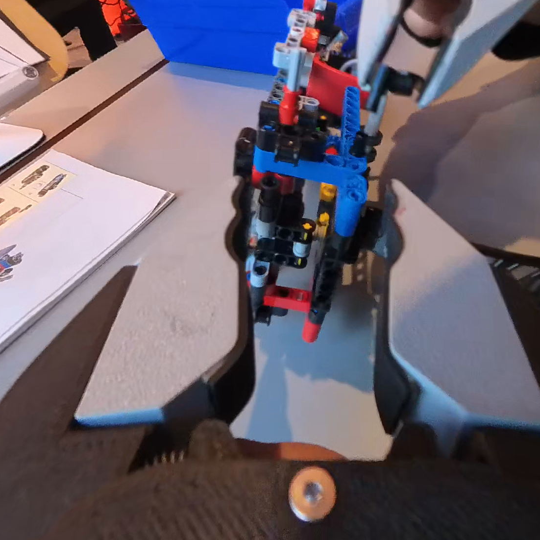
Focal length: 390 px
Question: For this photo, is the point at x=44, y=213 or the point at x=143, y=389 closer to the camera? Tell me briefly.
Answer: That would be the point at x=143, y=389.

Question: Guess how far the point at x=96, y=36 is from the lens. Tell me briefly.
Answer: The camera is 2.165m from the point at x=96, y=36.

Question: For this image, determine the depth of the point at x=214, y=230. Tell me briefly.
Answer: I'd say 0.106m.

